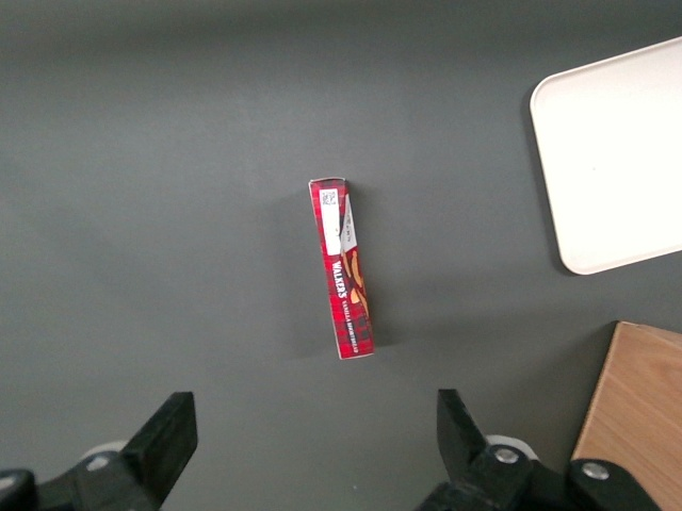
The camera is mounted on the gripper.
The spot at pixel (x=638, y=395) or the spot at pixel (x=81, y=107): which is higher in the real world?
The spot at pixel (x=638, y=395).

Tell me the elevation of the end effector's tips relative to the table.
41.0 cm.

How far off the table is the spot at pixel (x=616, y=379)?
3.8 cm.

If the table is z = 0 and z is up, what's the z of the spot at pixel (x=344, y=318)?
10.4 cm.

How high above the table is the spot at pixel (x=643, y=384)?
8.3 cm.

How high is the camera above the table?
56.2 cm.

